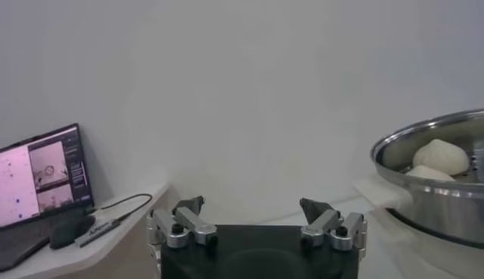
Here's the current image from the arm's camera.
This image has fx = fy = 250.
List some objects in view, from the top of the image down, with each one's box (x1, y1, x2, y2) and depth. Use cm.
metal steamer pot: [371, 110, 484, 249]; 26.6 cm
laptop: [0, 124, 94, 271]; 74.1 cm
white steamed bun: [413, 140, 470, 175]; 41.6 cm
white steamed bun: [406, 165, 455, 181]; 35.5 cm
black computer mouse: [50, 215, 95, 249]; 50.1 cm

